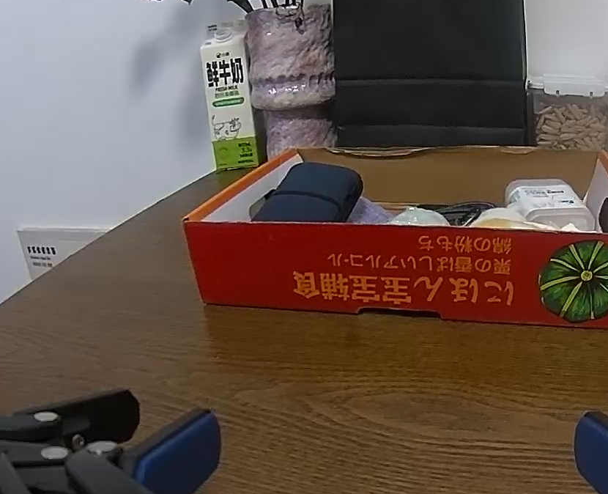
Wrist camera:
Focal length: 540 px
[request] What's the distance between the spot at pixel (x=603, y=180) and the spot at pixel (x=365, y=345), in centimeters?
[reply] 27.5 cm
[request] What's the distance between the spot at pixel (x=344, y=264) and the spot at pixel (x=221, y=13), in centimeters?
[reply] 68.1 cm
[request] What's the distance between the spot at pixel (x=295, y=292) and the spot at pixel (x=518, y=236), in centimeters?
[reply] 16.4 cm
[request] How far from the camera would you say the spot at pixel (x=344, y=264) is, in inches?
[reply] Close to 14.5 in.
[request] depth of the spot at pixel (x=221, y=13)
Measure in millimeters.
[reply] 879 mm or so.
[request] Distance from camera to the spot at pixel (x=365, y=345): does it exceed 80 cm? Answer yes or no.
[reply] no
